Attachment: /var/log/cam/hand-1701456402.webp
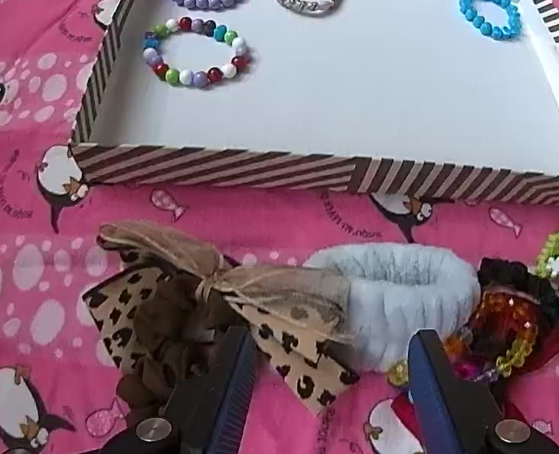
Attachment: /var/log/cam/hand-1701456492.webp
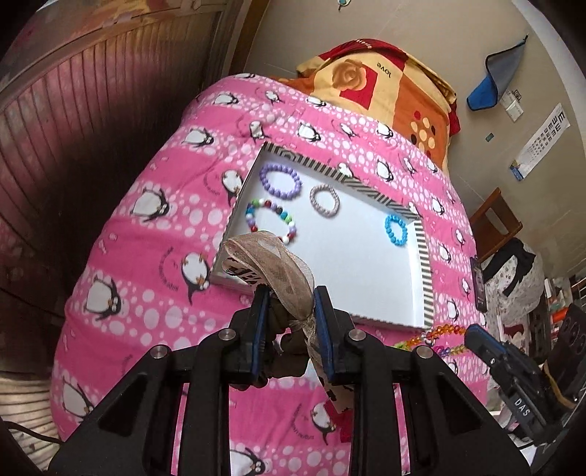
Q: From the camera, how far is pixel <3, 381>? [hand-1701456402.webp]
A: 19.8 cm
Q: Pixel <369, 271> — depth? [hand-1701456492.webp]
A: 33.0 cm
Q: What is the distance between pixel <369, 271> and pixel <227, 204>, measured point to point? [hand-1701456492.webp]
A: 22.9 cm
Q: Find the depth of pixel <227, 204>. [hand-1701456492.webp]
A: 29.3 cm
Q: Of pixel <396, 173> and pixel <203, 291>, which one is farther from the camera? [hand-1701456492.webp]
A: Pixel <396, 173>
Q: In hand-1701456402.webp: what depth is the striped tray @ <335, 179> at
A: 24.1 cm
